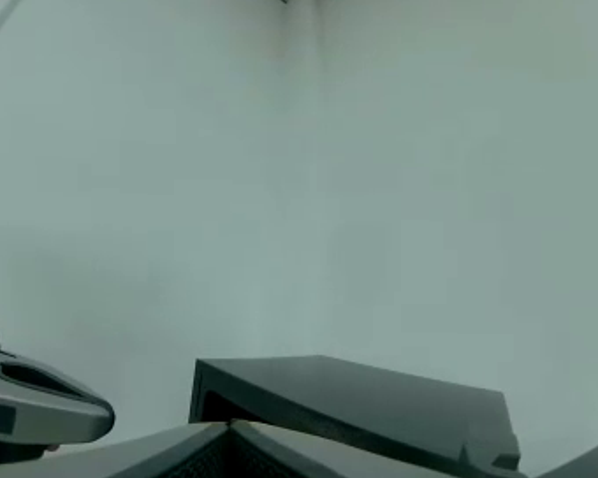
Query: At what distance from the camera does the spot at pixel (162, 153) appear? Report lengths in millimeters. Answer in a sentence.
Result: The spot at pixel (162, 153) lies at roughly 574 mm from the camera.
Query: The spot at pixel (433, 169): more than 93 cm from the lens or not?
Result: no
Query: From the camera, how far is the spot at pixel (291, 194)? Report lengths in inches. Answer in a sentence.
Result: The distance between the lens and the spot at pixel (291, 194) is 32.2 in.
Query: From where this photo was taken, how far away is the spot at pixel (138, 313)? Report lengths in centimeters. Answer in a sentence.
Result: From where the picture was taken, the spot at pixel (138, 313) is about 48.1 cm away.
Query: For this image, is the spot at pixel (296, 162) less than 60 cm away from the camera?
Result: no
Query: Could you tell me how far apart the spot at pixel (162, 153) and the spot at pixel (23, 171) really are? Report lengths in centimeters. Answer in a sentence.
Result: A string stretched from the spot at pixel (162, 153) to the spot at pixel (23, 171) would measure 30.4 cm.
